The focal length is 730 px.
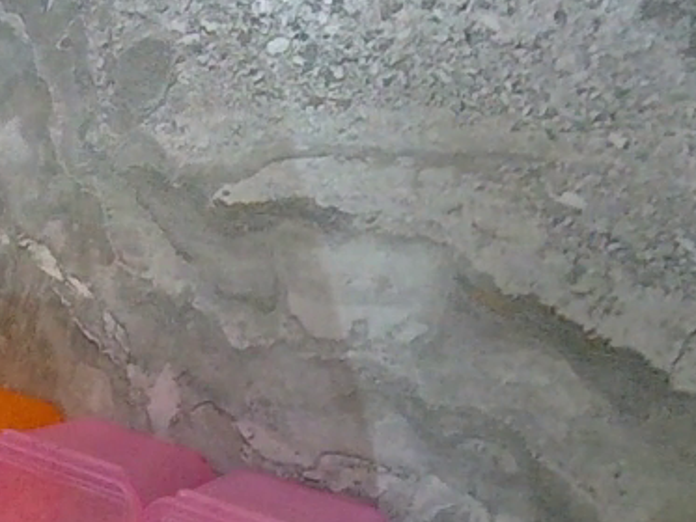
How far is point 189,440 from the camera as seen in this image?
0.370ft

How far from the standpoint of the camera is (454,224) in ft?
0.332

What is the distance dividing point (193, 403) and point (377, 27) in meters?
0.063

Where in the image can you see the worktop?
(486,237)

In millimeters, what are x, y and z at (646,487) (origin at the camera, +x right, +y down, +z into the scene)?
(38, 29, 92)

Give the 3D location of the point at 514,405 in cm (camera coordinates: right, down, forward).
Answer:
(2.2, 2.0, 9.7)

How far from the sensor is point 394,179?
10.4 centimetres

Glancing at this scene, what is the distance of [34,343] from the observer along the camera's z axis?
0.123 meters

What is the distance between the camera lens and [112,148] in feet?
0.391

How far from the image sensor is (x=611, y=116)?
0.095 meters

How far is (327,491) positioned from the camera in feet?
0.345

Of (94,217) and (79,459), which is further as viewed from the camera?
(94,217)

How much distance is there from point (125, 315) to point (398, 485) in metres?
0.051

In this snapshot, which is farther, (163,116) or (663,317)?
(163,116)

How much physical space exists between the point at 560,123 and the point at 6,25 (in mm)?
95

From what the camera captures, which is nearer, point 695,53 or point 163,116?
point 695,53

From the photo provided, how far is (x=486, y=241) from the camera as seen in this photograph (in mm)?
100

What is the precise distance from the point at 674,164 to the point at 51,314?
98 mm
